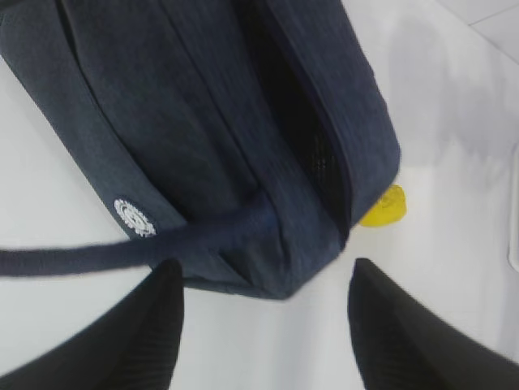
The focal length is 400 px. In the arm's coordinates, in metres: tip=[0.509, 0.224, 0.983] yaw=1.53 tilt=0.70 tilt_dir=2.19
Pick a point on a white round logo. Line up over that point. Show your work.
White round logo: at (130, 214)
Where the gripper would land: (102, 232)
Error right in the picture ≈ 0.000 m
Error up in the picture ≈ 0.016 m
Picture right, in the arm's axes = (cos(yaw), sin(yaw)) = (cos(1.53), sin(1.53)) = (0.041, 0.999)
Picture up, in the arm's axes = (-sin(yaw), cos(yaw)) = (-0.999, 0.041)
Move = error right * picture right + error up * picture up = 0.000 * (0.041, 0.999) + 0.016 * (-0.999, 0.041) = (-0.016, 0.001) m
Goal = tip + move = (0.509, 0.224) + (-0.016, 0.001) = (0.493, 0.225) m
Distance to move = sqrt((-0.016)^2 + 0.001^2) = 0.016 m
Already lined up (within 0.02 m)? 0.016 < 0.02, so yes
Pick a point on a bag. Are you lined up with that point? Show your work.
Bag: at (224, 123)
Where the gripper would land: (102, 232)
Error right in the picture ≈ 0.001 m
Error up in the picture ≈ 0.054 m
Picture right, in the arm's axes = (cos(yaw), sin(yaw)) = (cos(1.53), sin(1.53)) = (0.041, 0.999)
Picture up, in the arm's axes = (-sin(yaw), cos(yaw)) = (-0.999, 0.041)
Move = error right * picture right + error up * picture up = 0.001 * (0.041, 0.999) + 0.054 * (-0.999, 0.041) = (-0.054, 0.003) m
Goal = tip + move = (0.509, 0.224) + (-0.054, 0.003) = (0.455, 0.227) m
Distance to move = sqrt((-0.054)^2 + 0.003^2) = 0.054 m
Lined up (within 0.02 m)? 0.054 >= 0.02, so no
